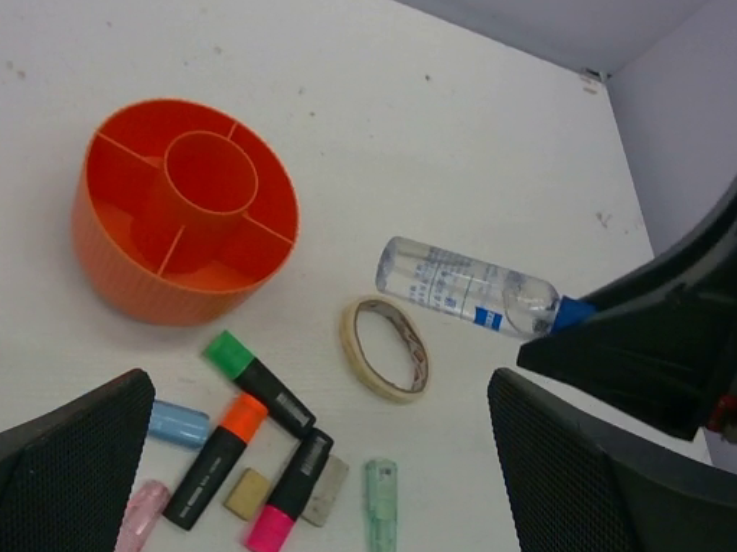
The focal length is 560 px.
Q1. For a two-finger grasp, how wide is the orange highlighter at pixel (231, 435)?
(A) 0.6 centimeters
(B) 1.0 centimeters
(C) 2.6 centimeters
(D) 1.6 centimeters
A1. C

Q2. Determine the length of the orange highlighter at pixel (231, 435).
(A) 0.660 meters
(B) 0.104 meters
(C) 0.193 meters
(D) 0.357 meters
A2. B

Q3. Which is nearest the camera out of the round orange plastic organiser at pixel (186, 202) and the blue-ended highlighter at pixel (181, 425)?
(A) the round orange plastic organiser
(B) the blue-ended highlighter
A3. A

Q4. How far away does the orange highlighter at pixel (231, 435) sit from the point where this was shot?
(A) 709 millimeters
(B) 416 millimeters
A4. B

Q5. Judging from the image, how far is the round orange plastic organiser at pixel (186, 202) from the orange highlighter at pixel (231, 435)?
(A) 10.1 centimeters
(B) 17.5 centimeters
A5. B

